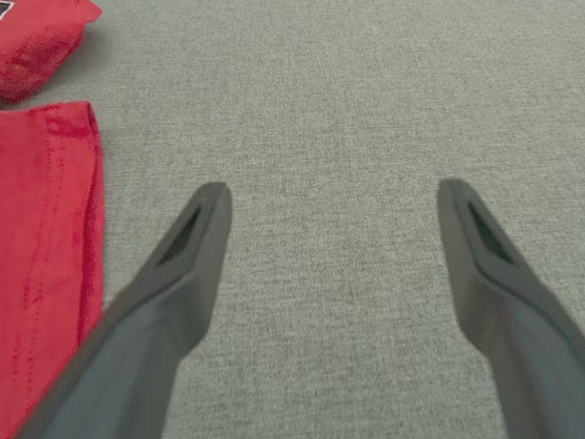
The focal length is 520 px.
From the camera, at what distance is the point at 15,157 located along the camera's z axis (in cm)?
21.1

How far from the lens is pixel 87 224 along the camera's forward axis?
197mm

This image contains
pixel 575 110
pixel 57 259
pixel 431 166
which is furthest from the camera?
pixel 575 110

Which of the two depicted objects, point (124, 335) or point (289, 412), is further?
point (289, 412)

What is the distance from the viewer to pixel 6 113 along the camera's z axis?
0.728 feet

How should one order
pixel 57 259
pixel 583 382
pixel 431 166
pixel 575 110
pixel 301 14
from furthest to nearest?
pixel 301 14
pixel 575 110
pixel 431 166
pixel 57 259
pixel 583 382

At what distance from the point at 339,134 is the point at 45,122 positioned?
0.127m

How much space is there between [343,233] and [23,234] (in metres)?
0.116

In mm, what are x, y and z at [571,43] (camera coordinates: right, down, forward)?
(158, -99, 274)

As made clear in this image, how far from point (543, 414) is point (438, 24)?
0.884 ft

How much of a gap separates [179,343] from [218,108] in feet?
0.568

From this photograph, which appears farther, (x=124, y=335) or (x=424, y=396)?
(x=424, y=396)

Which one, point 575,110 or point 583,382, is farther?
point 575,110

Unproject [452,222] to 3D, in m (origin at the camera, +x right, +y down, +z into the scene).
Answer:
(0.030, 0.000, 0.096)

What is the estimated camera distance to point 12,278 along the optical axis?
18.0 centimetres

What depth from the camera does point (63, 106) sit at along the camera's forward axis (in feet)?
0.739

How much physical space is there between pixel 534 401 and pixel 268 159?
0.535 ft

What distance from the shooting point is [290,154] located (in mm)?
219

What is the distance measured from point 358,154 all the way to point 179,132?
0.081 metres

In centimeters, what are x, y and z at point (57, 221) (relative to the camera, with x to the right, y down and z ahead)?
(-8.6, 0.0, 19.4)

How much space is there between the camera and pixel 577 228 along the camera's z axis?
0.191 meters

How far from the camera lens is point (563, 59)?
0.865 ft

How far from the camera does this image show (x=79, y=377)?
6.7 centimetres
